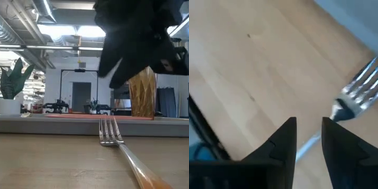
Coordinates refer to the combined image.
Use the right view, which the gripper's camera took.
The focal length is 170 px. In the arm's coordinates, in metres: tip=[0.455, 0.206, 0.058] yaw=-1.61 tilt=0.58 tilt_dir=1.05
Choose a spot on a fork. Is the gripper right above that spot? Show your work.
Fork: pixel (366, 86)
Where the gripper would land: (338, 108)
Offset right in the picture ≈ 0.025 m
Offset up in the picture ≈ 0.022 m
Picture right, in the arm's axes = (cos(yaw), sin(yaw)) = (cos(-1.61), sin(-1.61)) = (-0.039, -0.999)
Picture up, in the arm's axes = (-sin(yaw), cos(yaw)) = (0.999, -0.039)
Move = offset right * picture right + offset up * picture up = 0.025 * (-0.039, -0.999) + 0.022 * (0.999, -0.039) = (0.021, -0.026) m
Target = tip + move = (0.455, 0.206) + (0.021, -0.026) = (0.476, 0.180) m
Distance to move = sqrt(0.021^2 + (-0.026)^2) = 0.033 m
Lined up (within 0.02 m)? 0.033 >= 0.02, so no
